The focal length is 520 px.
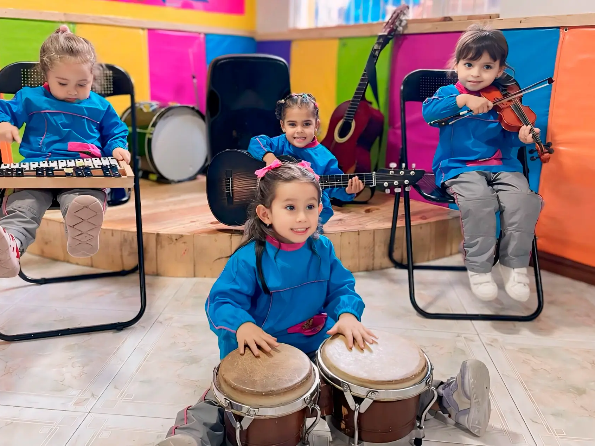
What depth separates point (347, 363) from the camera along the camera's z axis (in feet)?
4.06

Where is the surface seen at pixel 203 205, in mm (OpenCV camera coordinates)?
(-557, -102, 3091)

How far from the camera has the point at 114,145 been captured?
2.14m

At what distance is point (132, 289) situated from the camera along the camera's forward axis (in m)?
2.41

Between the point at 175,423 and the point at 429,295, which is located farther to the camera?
the point at 429,295

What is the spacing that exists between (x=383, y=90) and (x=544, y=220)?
128 centimetres

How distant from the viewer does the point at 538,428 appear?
1537 mm

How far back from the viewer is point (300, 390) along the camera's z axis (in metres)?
1.17

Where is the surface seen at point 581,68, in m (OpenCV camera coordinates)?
(1.34, -0.73, 2.49)

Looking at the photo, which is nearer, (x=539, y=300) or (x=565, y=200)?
(x=539, y=300)

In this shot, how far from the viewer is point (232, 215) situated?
2.58 metres

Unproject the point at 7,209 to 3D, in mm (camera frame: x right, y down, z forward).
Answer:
(-1056, -50, 1884)

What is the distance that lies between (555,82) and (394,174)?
1035 mm

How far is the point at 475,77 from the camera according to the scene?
2191mm

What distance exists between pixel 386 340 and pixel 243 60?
227 centimetres

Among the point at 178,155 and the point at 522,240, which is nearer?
the point at 522,240

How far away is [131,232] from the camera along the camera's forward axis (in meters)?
2.55

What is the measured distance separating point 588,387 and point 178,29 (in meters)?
3.48

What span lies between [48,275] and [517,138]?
2.28 metres

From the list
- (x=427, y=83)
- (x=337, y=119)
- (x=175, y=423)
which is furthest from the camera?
(x=337, y=119)

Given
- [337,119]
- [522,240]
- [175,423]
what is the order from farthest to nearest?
[337,119], [522,240], [175,423]

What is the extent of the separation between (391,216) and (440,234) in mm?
289

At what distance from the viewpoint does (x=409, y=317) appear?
2.21 meters
